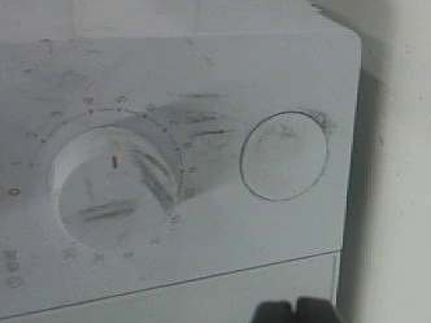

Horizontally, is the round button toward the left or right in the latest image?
Right.

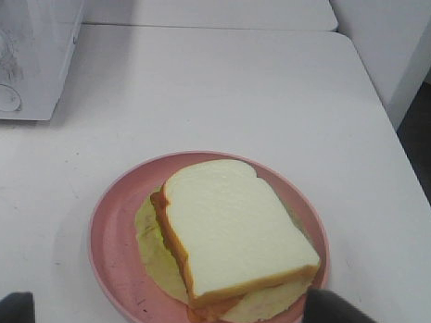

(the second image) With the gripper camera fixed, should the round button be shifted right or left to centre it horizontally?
Right.

